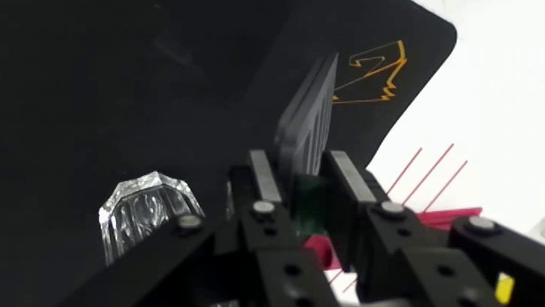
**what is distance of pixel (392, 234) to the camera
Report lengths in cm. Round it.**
roughly 13 centimeters

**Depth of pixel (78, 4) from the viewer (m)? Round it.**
roughly 0.22 meters

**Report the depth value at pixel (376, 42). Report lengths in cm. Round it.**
roughly 32 centimeters

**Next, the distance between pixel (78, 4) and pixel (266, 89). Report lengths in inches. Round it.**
roughly 5 inches

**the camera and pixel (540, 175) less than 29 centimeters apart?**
no

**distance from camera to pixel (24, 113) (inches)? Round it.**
roughly 10 inches

